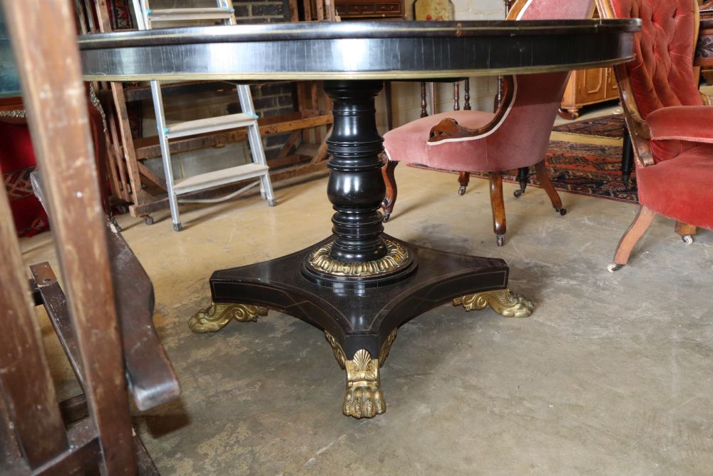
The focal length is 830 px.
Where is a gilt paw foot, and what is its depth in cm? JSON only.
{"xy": [224, 316], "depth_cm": 248.3}
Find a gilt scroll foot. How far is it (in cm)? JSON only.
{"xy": [361, 382], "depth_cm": 204.7}
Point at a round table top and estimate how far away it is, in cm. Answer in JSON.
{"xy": [357, 49], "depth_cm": 160.7}
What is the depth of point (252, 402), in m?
2.123
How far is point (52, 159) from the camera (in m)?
1.085
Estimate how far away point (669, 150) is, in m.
2.648
